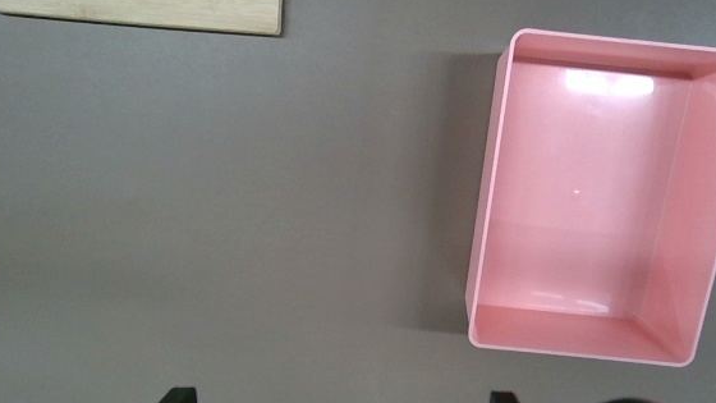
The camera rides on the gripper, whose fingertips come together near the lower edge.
Measured left/right from the fingertips, the bin located at (487, 192) sits 12.4 centimeters to the right.
Along the camera's viewing axis, the bin located at (487, 192) is 50.7 centimeters out.
For pointing at the bin located at (487, 192), the required shift in the wrist image is up.
